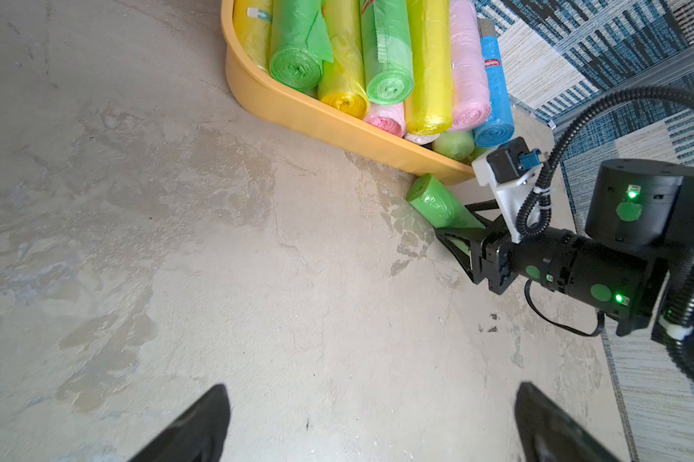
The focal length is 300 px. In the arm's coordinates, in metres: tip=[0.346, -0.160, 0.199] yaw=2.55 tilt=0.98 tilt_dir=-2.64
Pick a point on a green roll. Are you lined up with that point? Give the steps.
Green roll: at (301, 47)
Where the gripper would land if lowered vertically: (245, 366)
Gap right in the picture ≈ -0.011 m, ignoring height (the point only appears right of the landing spot because of the viewpoint)
Gap up in the picture ≈ 0.222 m
Picture right, in the arm's axes = (cos(yaw), sin(yaw)) = (cos(2.55), sin(2.55)) = (-0.830, 0.558)
Picture up, in the arm's axes = (-sin(yaw), cos(yaw)) = (-0.558, -0.830)
Move = gap right × picture right + gap up × picture up = -0.011 × (-0.830, 0.558) + 0.222 × (-0.558, -0.830) = (-0.115, -0.190) m
Target = tip + move = (0.346, -0.160) + (-0.115, -0.190) = (0.231, -0.350) m
Length of the move = √((-0.115)² + (-0.190)²) = 0.222 m
Lined up (within 0.02 m)? 0.222 ≥ 0.02, so no
